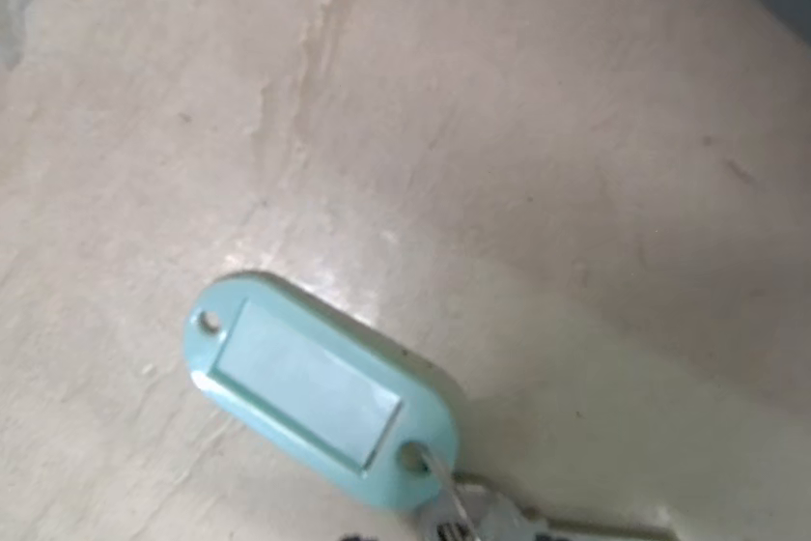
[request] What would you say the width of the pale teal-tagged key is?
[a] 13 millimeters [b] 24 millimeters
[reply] b
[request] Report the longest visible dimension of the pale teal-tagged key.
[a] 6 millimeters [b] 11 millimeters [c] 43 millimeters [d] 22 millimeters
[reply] c
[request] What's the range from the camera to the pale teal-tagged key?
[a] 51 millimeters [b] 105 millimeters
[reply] b
